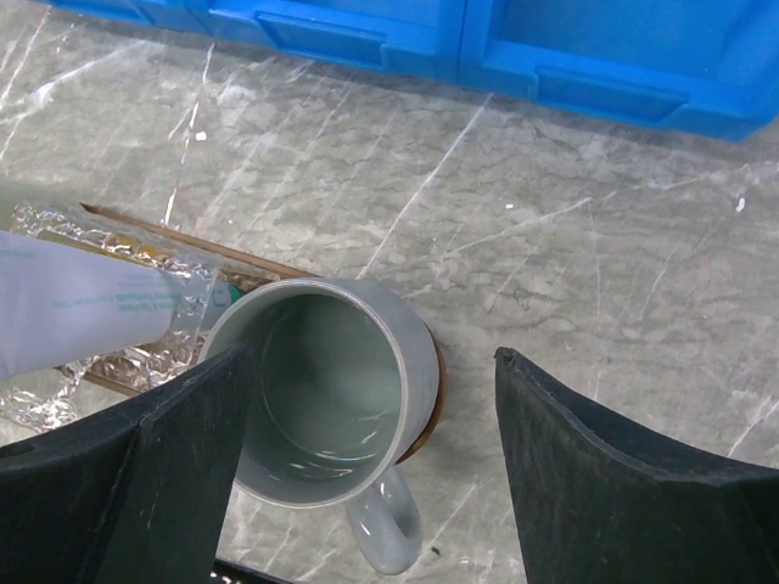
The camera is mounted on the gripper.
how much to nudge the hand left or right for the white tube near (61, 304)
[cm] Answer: Left 10.2 cm
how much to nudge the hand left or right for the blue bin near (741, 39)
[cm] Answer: Right 19.0 cm
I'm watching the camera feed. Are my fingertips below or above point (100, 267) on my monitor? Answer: Below
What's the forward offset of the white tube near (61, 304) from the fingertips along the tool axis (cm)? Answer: 2.4 cm
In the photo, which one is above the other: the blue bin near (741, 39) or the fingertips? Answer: The blue bin near (741, 39)
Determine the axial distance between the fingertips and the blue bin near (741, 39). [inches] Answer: 7.8 in
